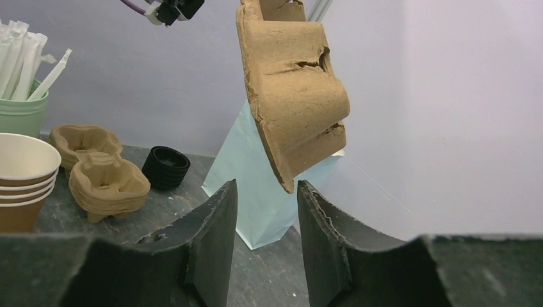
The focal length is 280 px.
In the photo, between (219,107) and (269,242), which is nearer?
(269,242)

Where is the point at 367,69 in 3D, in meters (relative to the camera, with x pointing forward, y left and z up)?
(0.705, -0.248, 0.218)

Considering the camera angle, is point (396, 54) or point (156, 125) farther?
point (156, 125)

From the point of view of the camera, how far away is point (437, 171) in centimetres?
56.8

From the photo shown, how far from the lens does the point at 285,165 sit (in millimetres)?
135

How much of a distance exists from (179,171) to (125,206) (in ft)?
0.53

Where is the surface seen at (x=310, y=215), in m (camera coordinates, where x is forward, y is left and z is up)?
(0.099, -0.015, -0.022)

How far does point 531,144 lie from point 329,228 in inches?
23.16

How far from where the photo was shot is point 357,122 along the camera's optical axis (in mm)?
704

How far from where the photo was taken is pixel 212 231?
0.271ft

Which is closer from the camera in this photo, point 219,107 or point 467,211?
point 467,211

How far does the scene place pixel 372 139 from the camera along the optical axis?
67.2 centimetres

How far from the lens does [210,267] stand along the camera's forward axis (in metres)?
0.08

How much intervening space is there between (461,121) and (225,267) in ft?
2.01

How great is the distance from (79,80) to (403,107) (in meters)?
0.73

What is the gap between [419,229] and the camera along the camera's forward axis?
0.57 m

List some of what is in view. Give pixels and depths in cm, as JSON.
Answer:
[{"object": "pale blue paper bag", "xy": [234, 160], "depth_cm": 62.8}, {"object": "pale green cup", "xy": [22, 112], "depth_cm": 38.2}, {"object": "table", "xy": [64, 220], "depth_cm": 42.7}, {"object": "brown pulp cup carrier", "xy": [295, 84], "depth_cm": 13.3}]

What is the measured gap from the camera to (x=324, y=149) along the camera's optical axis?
0.491 ft
